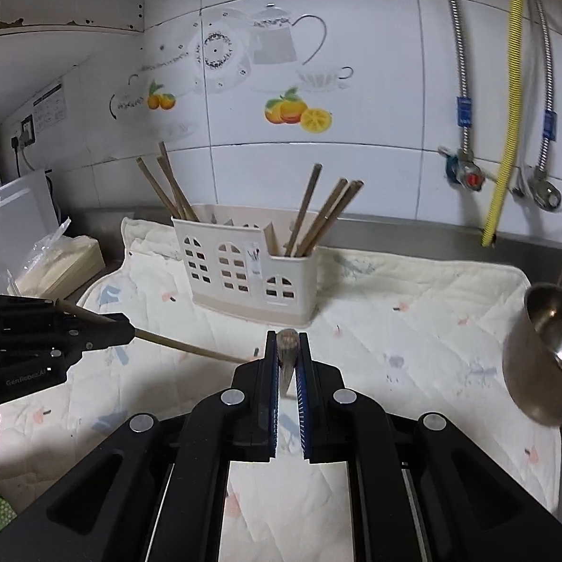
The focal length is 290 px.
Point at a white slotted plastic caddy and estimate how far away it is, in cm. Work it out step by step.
Position in the image: (234, 275)
Endpoints: (240, 316), (248, 207)
Apparent span = √((248 - 240)² + (316 - 207)²) = 109 px
True span ≈ 15.3 cm
Distance from the camera = focal length · true span / apparent span = 290 · 15.3 / 109 = 40.7 cm
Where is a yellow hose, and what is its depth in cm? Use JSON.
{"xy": [509, 170], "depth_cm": 30.5}
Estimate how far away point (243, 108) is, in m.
0.399
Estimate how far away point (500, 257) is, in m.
0.366
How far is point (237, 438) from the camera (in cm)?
6.7
